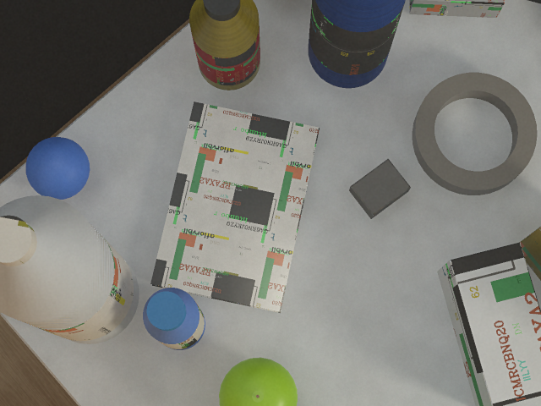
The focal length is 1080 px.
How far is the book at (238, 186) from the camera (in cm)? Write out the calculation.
Real size ≈ 17.4 cm
Opposite edges: (215, 299), (254, 114)
Apparent size = √((254 - 215)² + (299 - 114)²) = 189 px
Distance from the camera = focal length × real size / apparent size = 1080 × 17.4 / 189 = 99.4 cm
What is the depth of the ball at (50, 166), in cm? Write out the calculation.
Real size ≈ 5.6 cm
Opposite edges: (26, 161), (89, 174)
Apparent size = √((89 - 26)² + (174 - 161)²) = 64 px
Distance from the camera = focal length × real size / apparent size = 1080 × 5.6 / 64 = 94.5 cm
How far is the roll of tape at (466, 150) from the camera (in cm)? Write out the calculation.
Real size ≈ 11.3 cm
Opposite edges: (447, 189), (502, 79)
Apparent size = √((502 - 447)² + (189 - 79)²) = 123 px
Distance from the camera = focal length × real size / apparent size = 1080 × 11.3 / 123 = 99.2 cm
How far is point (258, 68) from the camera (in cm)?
101.0
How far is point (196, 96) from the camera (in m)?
1.015
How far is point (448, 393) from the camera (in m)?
0.960
